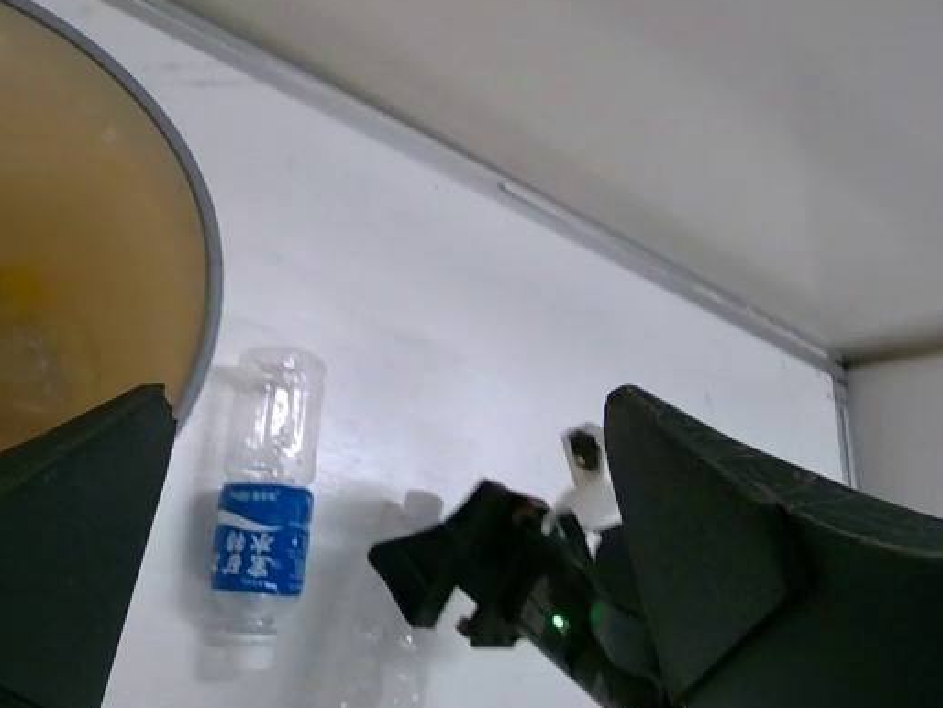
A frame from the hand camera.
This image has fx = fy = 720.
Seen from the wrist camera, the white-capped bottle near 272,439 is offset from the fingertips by 99 mm left.
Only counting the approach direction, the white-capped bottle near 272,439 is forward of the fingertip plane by 187 mm.
